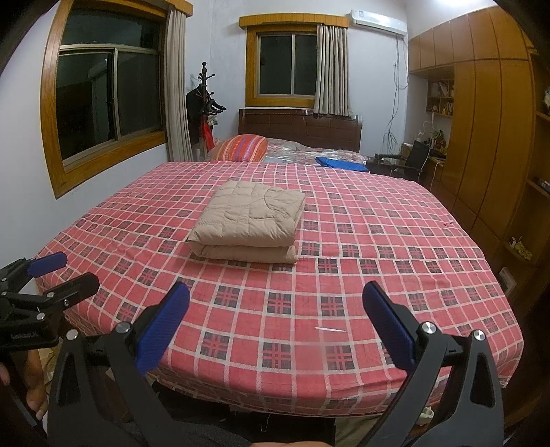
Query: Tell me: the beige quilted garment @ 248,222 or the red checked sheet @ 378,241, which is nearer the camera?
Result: beige quilted garment
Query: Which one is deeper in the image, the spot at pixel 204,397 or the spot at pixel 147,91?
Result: spot at pixel 147,91
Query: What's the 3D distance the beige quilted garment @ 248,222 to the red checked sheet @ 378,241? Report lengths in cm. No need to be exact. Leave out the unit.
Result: 35
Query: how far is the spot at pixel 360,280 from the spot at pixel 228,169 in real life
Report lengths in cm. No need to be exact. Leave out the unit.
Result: 83
